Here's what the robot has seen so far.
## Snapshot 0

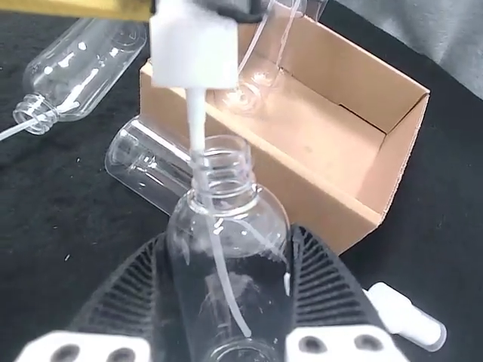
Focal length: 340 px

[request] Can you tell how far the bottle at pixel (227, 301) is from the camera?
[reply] about 0.117 m
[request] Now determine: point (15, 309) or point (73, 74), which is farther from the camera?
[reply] point (73, 74)
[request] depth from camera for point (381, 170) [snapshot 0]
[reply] about 0.241 m
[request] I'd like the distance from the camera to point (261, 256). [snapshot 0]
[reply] about 0.116 m
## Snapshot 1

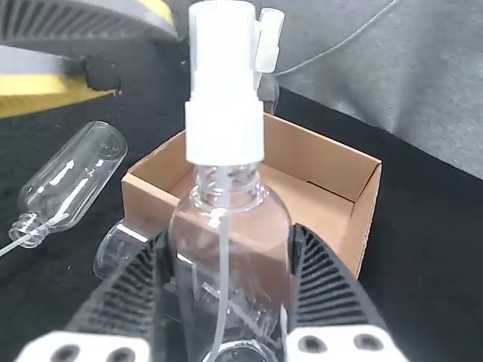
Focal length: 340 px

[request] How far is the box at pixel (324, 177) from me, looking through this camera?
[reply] about 0.328 m
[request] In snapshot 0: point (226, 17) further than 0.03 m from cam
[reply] yep
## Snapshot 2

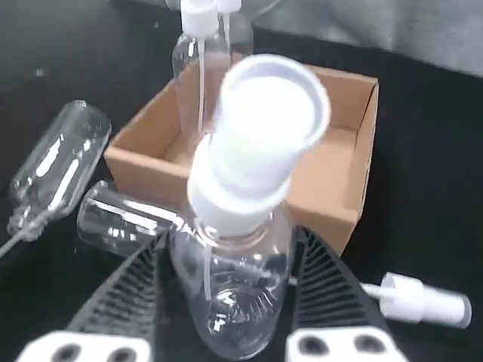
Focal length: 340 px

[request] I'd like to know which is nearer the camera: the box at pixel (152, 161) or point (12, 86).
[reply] the box at pixel (152, 161)
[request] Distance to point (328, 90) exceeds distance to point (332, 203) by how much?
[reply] about 0.040 m
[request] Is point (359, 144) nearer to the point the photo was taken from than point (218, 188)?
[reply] nope
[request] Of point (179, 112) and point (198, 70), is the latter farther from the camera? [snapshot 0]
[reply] nope
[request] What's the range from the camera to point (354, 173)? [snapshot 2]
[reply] about 0.243 m
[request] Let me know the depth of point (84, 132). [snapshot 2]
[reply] about 0.266 m
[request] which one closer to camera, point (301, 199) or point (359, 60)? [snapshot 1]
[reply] point (301, 199)
